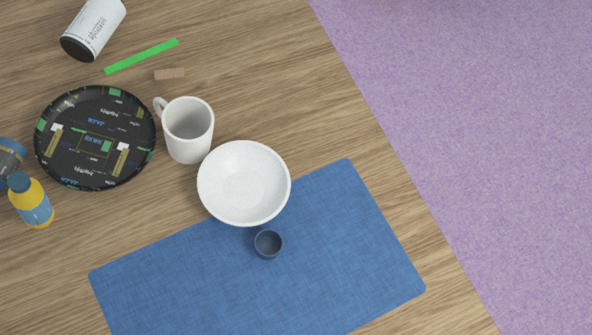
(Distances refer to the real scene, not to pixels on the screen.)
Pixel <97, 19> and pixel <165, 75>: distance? 14.9 cm
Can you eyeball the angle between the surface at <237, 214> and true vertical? 60°
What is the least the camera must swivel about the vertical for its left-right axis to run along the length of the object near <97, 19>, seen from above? 67°
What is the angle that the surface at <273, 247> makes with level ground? 0°
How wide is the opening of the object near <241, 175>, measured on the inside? 14.3 cm
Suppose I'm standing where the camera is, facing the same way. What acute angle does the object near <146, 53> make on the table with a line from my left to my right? 33°
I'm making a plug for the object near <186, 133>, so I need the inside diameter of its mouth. 7.4 cm
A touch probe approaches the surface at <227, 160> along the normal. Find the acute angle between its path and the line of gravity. 36°
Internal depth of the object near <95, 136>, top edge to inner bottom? 2.0 cm
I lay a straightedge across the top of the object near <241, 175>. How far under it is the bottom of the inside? 3.6 cm
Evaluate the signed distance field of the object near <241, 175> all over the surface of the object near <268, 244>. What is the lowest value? 0.9 cm
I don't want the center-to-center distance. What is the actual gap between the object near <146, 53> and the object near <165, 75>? 4.0 cm
